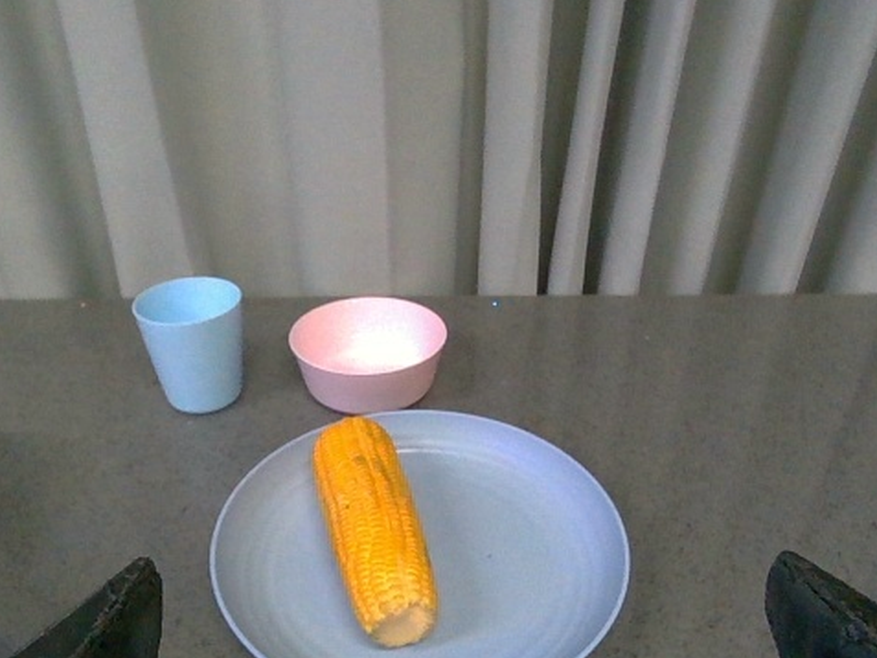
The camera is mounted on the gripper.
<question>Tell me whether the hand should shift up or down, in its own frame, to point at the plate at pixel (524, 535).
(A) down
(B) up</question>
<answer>A</answer>
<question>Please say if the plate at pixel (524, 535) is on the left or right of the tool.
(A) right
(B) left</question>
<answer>A</answer>
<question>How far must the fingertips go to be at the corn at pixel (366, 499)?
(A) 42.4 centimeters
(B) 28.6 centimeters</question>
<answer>B</answer>
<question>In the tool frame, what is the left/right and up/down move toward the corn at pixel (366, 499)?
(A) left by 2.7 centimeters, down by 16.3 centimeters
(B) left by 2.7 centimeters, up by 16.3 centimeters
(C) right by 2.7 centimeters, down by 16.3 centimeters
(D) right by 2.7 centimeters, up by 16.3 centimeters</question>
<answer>A</answer>
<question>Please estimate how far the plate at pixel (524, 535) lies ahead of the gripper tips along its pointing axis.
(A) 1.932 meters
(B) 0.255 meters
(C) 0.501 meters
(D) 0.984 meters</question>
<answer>B</answer>
